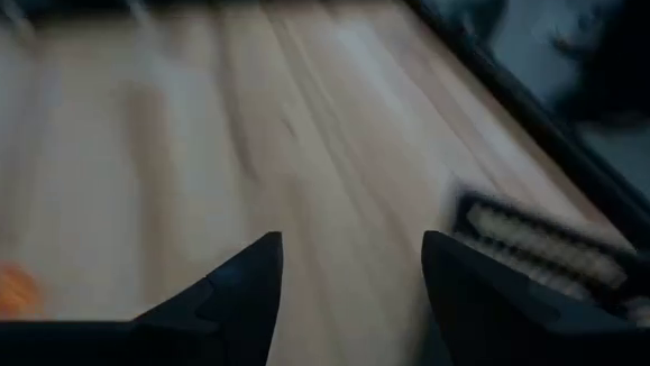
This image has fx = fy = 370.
Input: Tell me the distance from the viewpoint to the spot at (232,26). No need to be exact.
Output: 393 millimetres.
Input: Tell me the distance from the viewpoint to the spot at (438,246). No need to be exact.
Output: 95 millimetres.
Input: Tell me the distance from the viewpoint to the spot at (332,57). No need to be exact.
Output: 373 millimetres.
Input: Tell me the distance from the viewpoint to the spot at (91,153). No need to be exact.
Output: 257 millimetres.
